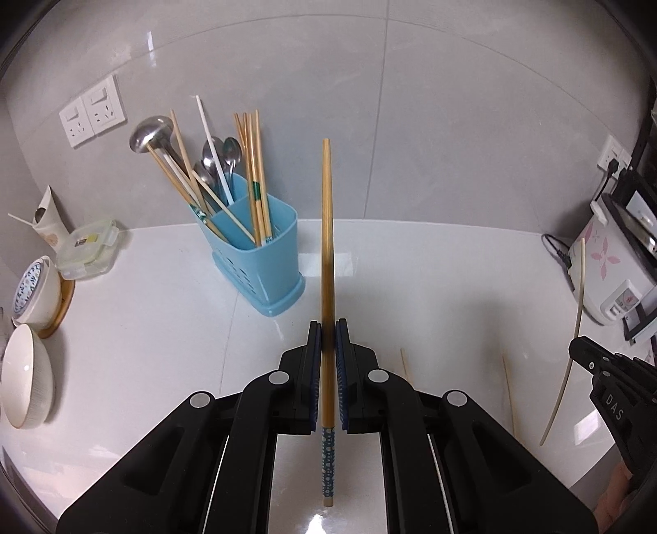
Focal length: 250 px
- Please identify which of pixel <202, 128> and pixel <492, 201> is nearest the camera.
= pixel <202, 128>
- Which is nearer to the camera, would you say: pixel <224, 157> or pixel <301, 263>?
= pixel <224, 157>
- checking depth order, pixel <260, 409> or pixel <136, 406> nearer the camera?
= pixel <260, 409>
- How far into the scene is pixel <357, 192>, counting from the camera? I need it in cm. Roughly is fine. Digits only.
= 40
